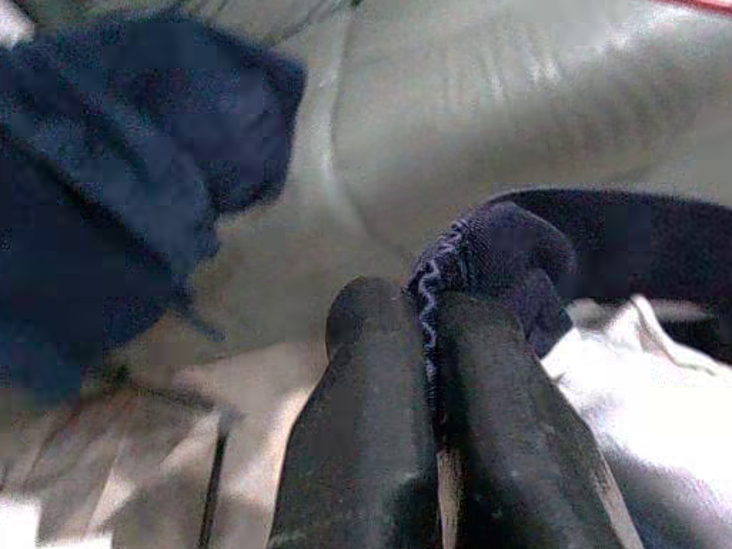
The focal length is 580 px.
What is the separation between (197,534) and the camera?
90.9 cm

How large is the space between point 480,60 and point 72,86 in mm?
420

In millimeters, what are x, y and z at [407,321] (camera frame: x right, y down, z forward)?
(6, 6, 78)

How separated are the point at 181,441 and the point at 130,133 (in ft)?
2.356

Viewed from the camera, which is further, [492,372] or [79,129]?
[79,129]

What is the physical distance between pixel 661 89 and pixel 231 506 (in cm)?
82.9

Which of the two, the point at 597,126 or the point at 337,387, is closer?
the point at 337,387

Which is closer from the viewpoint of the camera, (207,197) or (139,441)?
(207,197)

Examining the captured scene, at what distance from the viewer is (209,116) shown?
49.2 cm

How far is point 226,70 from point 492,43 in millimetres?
321

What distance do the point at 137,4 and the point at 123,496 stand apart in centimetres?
85.1

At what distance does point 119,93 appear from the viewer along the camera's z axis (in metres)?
0.465

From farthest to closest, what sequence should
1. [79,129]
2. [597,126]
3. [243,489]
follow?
[243,489]
[597,126]
[79,129]

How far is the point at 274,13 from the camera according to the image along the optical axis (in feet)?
3.214

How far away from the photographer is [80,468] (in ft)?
3.686

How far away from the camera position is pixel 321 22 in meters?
0.965

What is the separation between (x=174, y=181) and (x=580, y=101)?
41.8 cm

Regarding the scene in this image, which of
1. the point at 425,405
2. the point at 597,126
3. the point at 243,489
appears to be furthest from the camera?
the point at 243,489

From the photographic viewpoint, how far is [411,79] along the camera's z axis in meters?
0.692

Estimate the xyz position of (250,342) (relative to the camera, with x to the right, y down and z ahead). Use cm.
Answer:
(-18.2, 10.9, 91.9)

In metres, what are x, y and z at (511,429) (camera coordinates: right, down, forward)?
(0.015, 0.016, 0.059)

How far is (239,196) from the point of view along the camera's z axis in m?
0.546

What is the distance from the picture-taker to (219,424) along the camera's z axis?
3.308 ft
